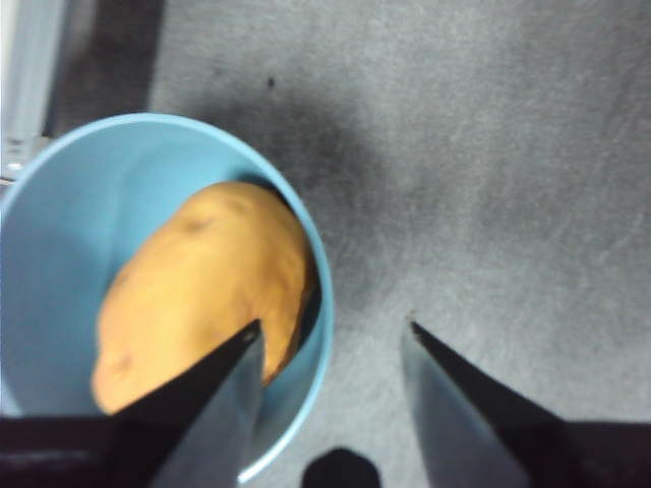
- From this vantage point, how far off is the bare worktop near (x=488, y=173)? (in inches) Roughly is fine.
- 7 inches
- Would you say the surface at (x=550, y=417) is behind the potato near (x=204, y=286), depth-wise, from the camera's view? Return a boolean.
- False
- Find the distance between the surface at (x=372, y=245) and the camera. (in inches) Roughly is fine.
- 7 inches
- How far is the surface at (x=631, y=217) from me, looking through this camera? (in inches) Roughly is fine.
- 7 inches
